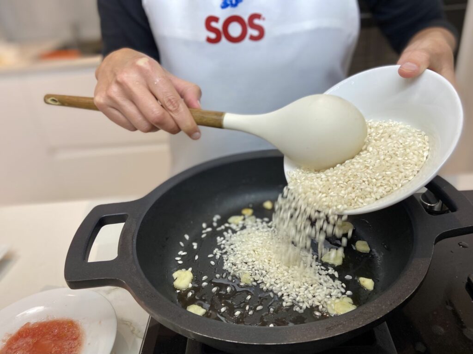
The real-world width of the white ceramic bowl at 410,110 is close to 17.9 centimetres.
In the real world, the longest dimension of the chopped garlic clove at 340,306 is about 2.6 centimetres.
